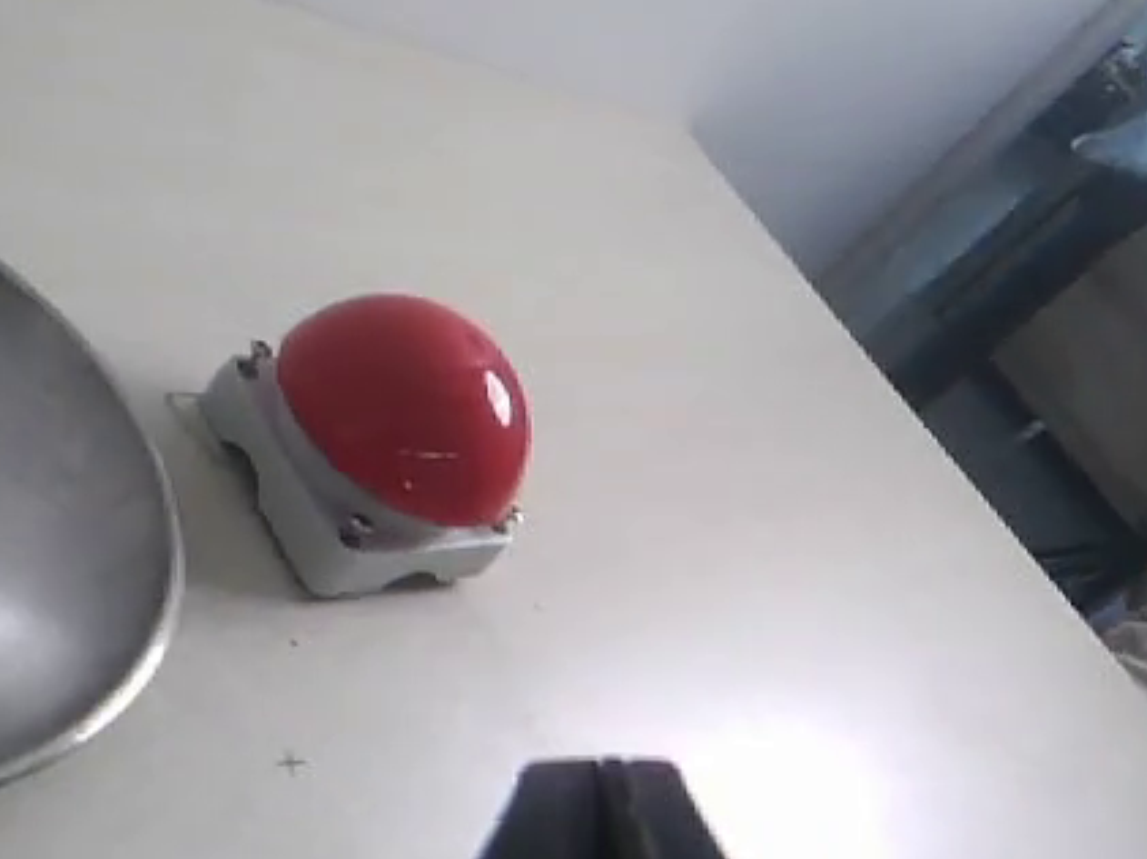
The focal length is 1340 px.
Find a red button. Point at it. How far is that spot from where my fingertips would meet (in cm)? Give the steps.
Where the fingertips would meet: at (613, 856), depth ≈ 12.0 cm
Red button: at (401, 394), depth ≈ 42.0 cm
Forward = object depth − fingertip depth = 42.0 − 12.0 = 30.0 cm
Right of the fingertips ≈ -6.2 cm
Down from the fingertips ≈ -6.5 cm
Total distance = √(forward² + right² + down²) = √(30.0² + (-6.2)² + (-6.5)²) = 31.3 cm
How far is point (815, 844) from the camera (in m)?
0.528
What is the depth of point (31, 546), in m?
0.355
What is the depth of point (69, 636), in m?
0.340
